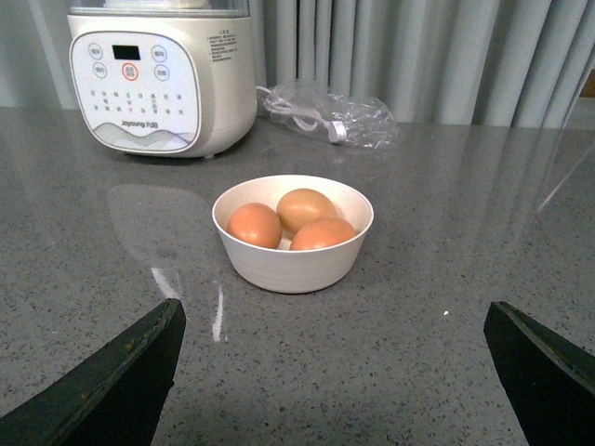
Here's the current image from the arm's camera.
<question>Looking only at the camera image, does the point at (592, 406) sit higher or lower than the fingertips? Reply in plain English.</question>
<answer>The point at (592, 406) is lower in the camera image.</answer>
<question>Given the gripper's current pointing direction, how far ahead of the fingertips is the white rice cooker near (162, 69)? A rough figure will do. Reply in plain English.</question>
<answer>The approach-axis offset between the TCP and the white rice cooker near (162, 69) is 0.36 m.</answer>
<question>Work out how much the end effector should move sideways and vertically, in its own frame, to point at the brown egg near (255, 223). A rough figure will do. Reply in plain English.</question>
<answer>To center the brown egg near (255, 223) on the tool axis, the gripper moves 0.04 m left and 0.06 m down.</answer>
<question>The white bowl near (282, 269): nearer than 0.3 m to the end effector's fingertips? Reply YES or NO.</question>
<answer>YES</answer>
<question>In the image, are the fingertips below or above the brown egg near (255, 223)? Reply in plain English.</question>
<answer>The fingertips appear below the brown egg near (255, 223) in the image.</answer>
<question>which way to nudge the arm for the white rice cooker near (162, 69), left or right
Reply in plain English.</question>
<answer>Horizontally, the white rice cooker near (162, 69) is offset from the gripper to the left.</answer>
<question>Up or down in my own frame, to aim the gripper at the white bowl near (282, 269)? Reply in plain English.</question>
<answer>For pointing at the white bowl near (282, 269), the required vertical shift in the tool frame is down.</answer>
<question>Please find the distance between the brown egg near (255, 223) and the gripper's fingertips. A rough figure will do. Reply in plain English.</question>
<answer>Right now, the brown egg near (255, 223) is 0.17 m from the gripper tips.</answer>
